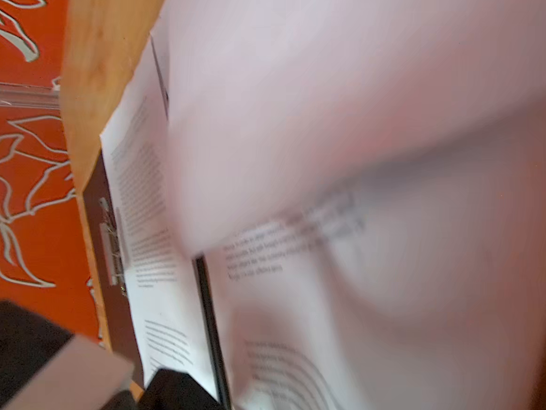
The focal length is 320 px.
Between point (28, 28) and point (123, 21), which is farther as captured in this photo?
point (28, 28)

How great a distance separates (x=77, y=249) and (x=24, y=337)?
778mm

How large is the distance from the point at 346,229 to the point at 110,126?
0.34 meters

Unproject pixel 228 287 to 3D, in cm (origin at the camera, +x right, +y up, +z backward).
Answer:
(-2.7, -4.8, -19.5)

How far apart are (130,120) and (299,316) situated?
25.0 centimetres

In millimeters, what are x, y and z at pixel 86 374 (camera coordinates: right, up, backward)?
(-52, -45, -89)

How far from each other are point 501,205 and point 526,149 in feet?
0.04

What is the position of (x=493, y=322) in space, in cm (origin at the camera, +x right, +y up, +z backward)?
(5.7, -2.9, -7.7)

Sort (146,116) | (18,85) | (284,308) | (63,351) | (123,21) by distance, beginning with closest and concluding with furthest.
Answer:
1. (63,351)
2. (284,308)
3. (146,116)
4. (123,21)
5. (18,85)

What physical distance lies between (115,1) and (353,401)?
1.202 feet

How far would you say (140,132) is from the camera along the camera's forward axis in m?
0.29

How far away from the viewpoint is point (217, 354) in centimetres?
21.6

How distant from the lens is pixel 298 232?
0.14 metres

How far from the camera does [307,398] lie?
0.14 meters

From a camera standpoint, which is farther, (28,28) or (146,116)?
(28,28)

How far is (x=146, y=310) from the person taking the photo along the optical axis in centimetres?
35.1

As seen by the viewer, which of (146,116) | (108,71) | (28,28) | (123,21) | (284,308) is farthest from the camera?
(28,28)

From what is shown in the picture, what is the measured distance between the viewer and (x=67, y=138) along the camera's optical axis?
72.3 centimetres

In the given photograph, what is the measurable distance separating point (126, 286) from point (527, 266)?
1.378 feet

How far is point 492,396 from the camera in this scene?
0.256 ft

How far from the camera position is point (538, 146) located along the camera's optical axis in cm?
6.8

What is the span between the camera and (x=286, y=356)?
154 mm

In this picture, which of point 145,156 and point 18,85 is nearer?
point 145,156
